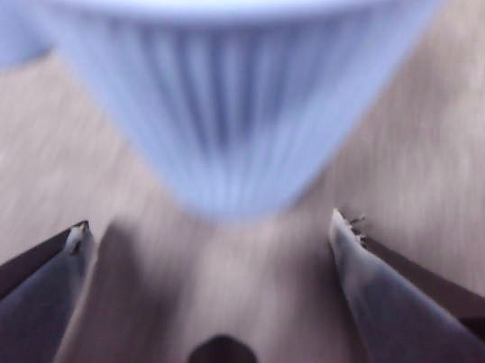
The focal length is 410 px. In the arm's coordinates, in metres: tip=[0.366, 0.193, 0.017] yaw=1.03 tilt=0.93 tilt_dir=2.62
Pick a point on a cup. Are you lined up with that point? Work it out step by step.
Cup: pixel (227, 121)
Going straight down, the gripper lands at: (215, 233)
Gap right in the picture ≈ 0.002 m
Gap up in the picture ≈ -0.007 m, ignoring height (the point only appears above the landing spot because of the viewpoint)
Picture right, in the arm's axes = (cos(yaw), sin(yaw)) = (cos(1.03), sin(1.03)) = (0.515, 0.857)
Picture up, in the arm's axes = (-sin(yaw), cos(yaw)) = (-0.857, 0.515)
Move = gap right × picture right + gap up × picture up = 0.002 × (0.515, 0.857) + (-0.007) × (-0.857, 0.515) = (0.007, -0.002) m
Target = tip + move = (0.366, 0.193) + (0.007, -0.002) = (0.373, 0.191) m
Distance to move = √(0.007² + (-0.002)²) = 0.007 m
Lined up (within 0.02 m)? 0.007 < 0.02, so yes
